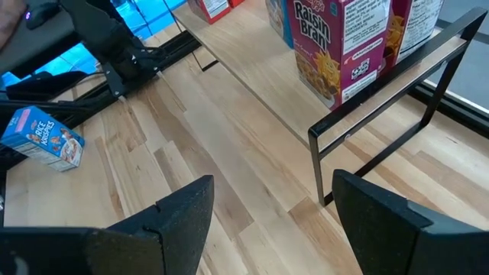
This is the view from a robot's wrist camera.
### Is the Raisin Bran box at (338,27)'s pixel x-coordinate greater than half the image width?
Yes.

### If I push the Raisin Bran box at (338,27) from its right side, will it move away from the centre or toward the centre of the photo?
Toward the centre.

